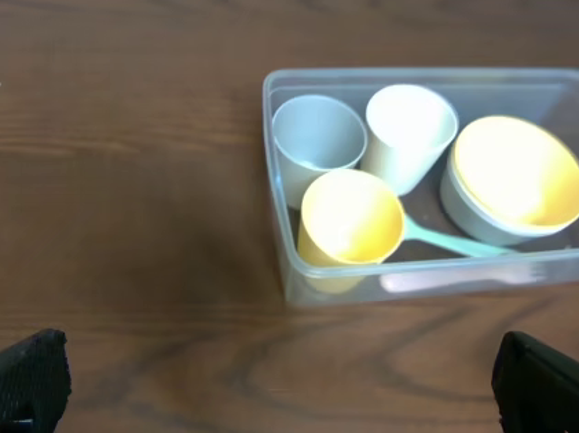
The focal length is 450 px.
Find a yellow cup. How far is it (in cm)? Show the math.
Location: (352, 228)
Edge pixels: (301, 217), (403, 217)
Span in the image = 403 - 301 = 102 px
Actual span ~ 7.3 cm
Distance from the camera = focal length * actual span / span in the image = 450 * 7.3 / 102 = 32.2 cm
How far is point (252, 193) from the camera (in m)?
0.423
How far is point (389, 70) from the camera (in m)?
0.390
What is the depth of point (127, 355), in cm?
33.3
